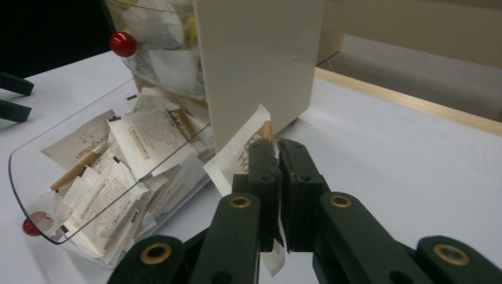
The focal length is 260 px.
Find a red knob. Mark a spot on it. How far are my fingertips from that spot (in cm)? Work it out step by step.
Where the fingertips would meet: at (270, 156), depth ≈ 11.2 cm
Red knob: at (122, 43), depth ≈ 17.7 cm
Ahead = object depth - fingertip depth = 17.7 - 11.2 = 6.5 cm
Right of the fingertips ≈ -9.7 cm
Down from the fingertips ≈ -7.5 cm
Straight-line distance = √(ahead² + right² + down²) = √(6.5² + (-9.7)² + (-7.5)²) = 13.9 cm
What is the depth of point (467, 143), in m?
0.29
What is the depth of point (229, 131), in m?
0.22
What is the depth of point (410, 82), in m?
1.60
